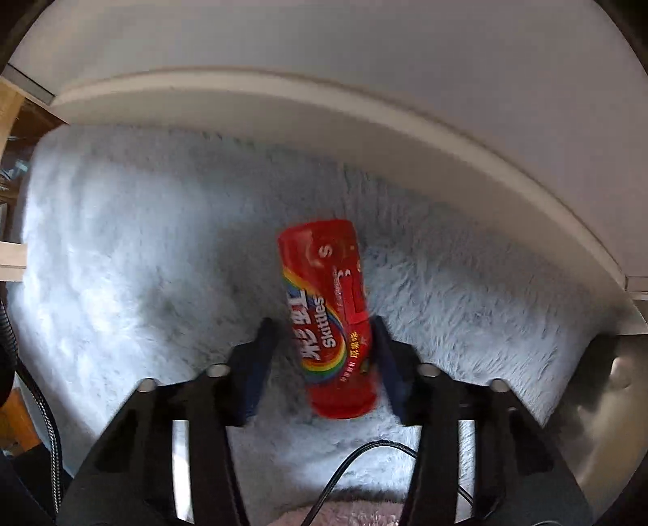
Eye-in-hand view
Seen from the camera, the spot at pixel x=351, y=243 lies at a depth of ten centimetres.
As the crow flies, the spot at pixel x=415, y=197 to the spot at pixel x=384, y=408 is eleven centimetres.
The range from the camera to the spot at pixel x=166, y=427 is five centimetres.
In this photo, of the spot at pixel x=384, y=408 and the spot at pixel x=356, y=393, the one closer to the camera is the spot at pixel x=356, y=393.
